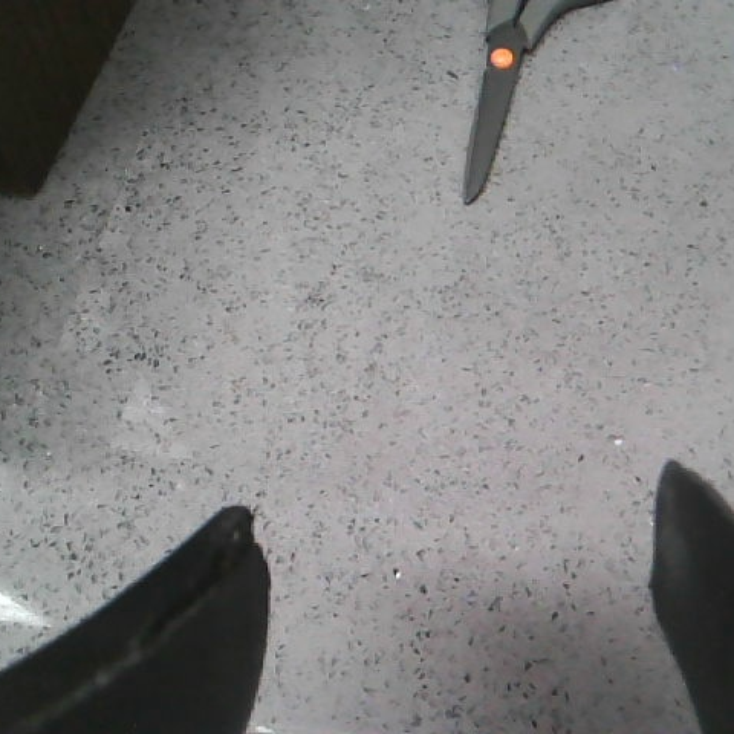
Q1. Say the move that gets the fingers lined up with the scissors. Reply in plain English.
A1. Just 2.6 cm right and 8.8 cm up.

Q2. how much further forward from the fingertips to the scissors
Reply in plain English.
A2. Roughly 28.4 cm.

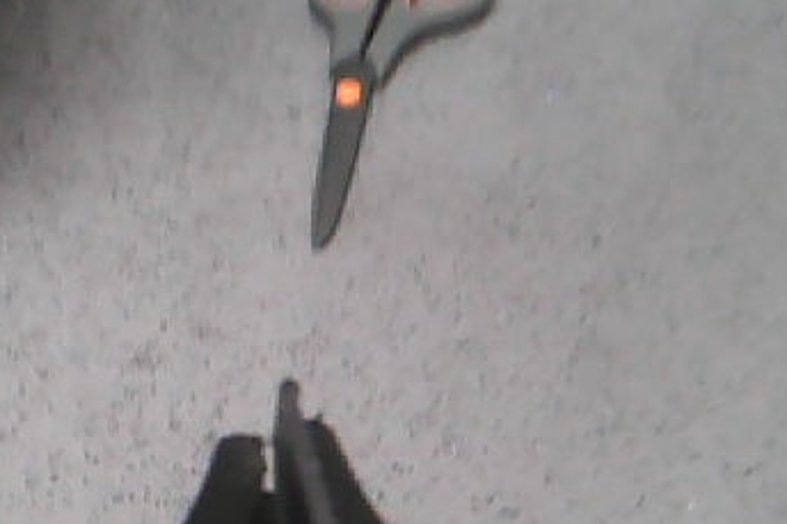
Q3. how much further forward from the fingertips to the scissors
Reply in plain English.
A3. Roughly 38.7 cm.

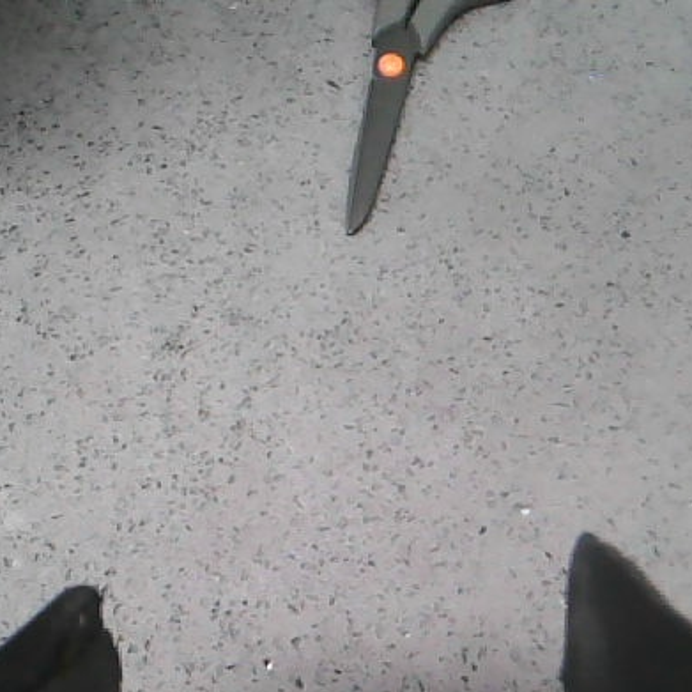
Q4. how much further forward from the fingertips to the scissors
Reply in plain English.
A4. Roughly 28.0 cm.

